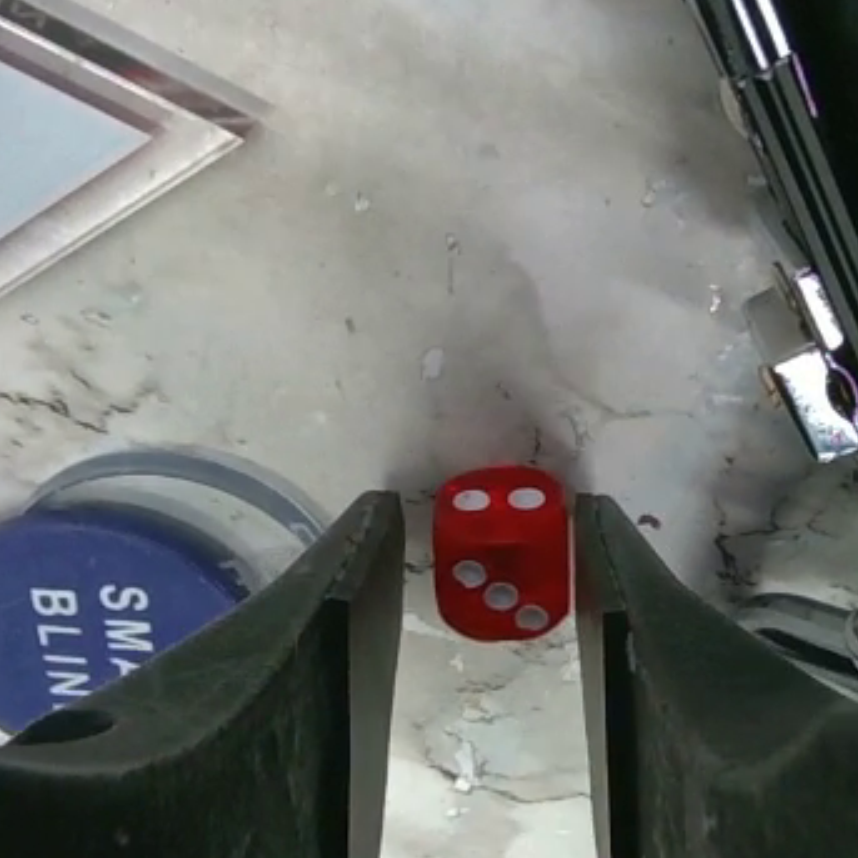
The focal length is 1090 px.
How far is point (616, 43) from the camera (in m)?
0.12
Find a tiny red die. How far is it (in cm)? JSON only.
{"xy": [499, 506], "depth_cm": 14.5}
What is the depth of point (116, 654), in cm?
15.5
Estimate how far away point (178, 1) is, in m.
0.12
